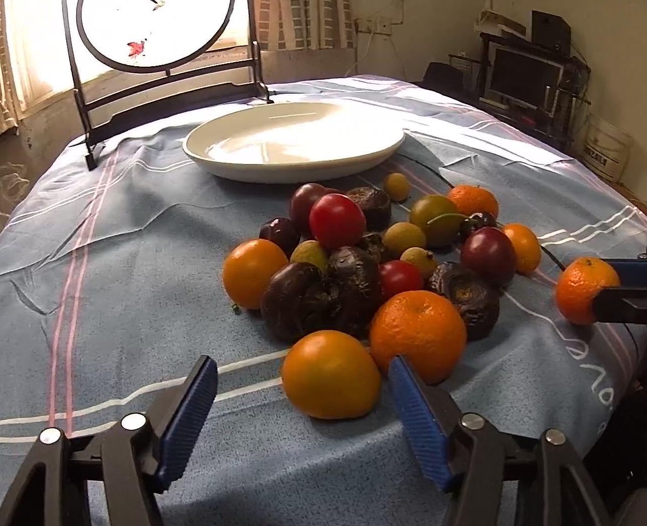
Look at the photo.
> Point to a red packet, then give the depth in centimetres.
I can't see the red packet here.
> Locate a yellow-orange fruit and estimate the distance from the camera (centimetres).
(331, 374), 11.2 centimeters
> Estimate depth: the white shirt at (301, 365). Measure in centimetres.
I can't spot any white shirt.
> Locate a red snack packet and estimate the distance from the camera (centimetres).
I can't spot any red snack packet.
